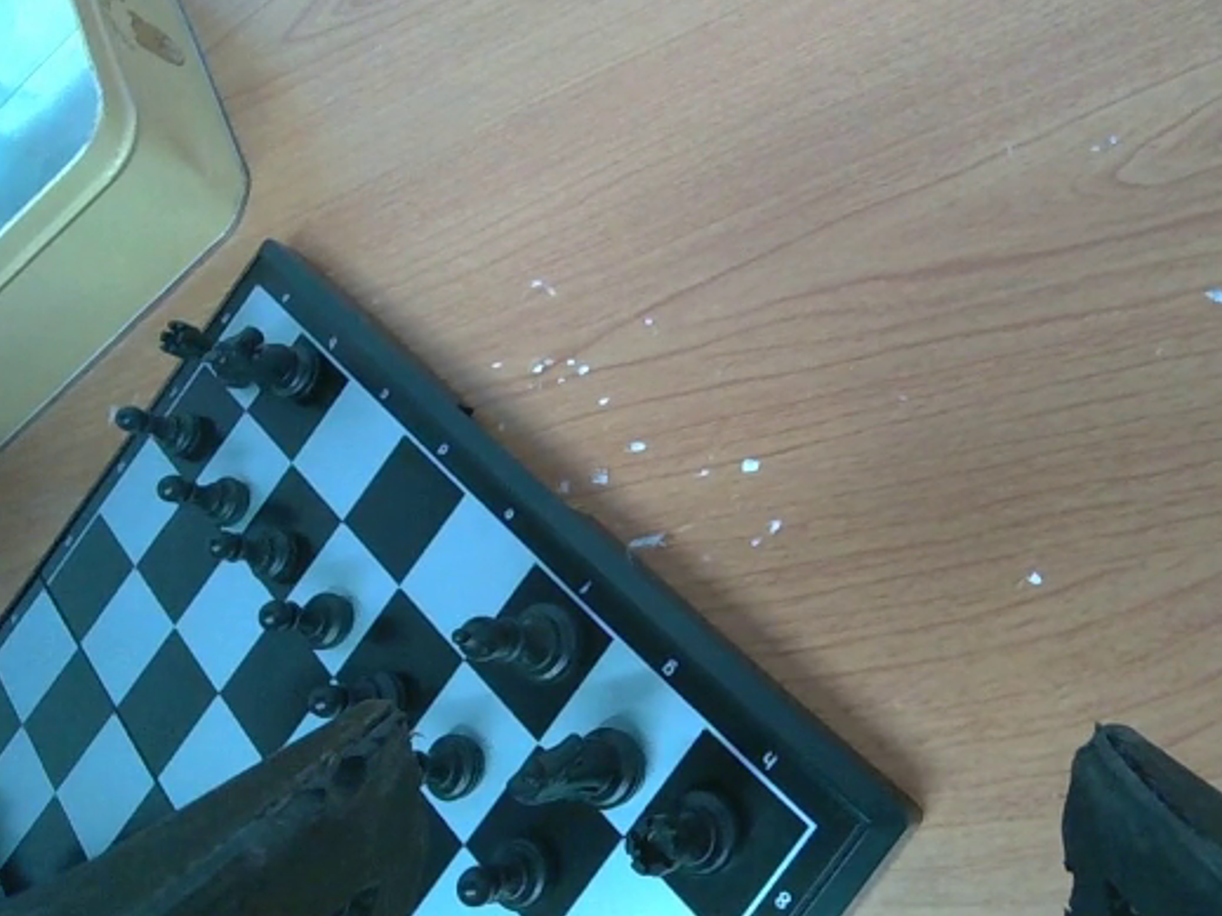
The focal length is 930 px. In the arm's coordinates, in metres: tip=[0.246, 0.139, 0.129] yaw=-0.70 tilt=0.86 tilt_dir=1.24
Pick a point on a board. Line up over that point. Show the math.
Board: at (140, 686)
Spot straight below the gripper: (972, 740)
Gap right in the picture ≈ -0.248 m
Gap up in the picture ≈ 0.016 m
Picture right, in the arm's axes = (cos(yaw), sin(yaw)) = (cos(-0.70), sin(-0.70)) = (0.765, -0.644)
Picture up, in the arm's axes = (-sin(yaw), cos(yaw)) = (0.644, 0.765)
Move = gap right * picture right + gap up * picture up = -0.248 * (0.765, -0.644) + 0.016 * (0.644, 0.765) = (-0.179, 0.172) m
Goal = tip + move = (0.246, 0.139) + (-0.179, 0.172) = (0.067, 0.311) m
Length of the move = sqrt((-0.179)^2 + 0.172^2) = 0.248 m
Lined up to begin with (within 0.02 m)? 0.248 >= 0.02, so no
